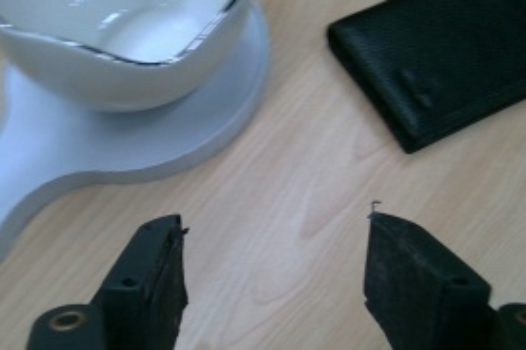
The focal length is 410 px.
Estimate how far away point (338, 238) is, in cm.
21.7
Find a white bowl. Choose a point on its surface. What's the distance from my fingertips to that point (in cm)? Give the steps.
Where the fingertips would meet: at (269, 250), depth ≈ 11.4 cm
White bowl: at (116, 75), depth ≈ 17.8 cm
Ahead = object depth − fingertip depth = 17.8 − 11.4 = 6.4 cm
Right of the fingertips ≈ -6.0 cm
Down from the fingertips ≈ -7.1 cm
Straight-line distance = √(ahead² + right² + down²) = √(6.4² + (-6.0)² + (-7.1)²) = 11.3 cm
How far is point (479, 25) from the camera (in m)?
0.24
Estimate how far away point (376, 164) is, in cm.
23.0
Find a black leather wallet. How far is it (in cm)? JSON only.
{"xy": [447, 56], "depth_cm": 23.5}
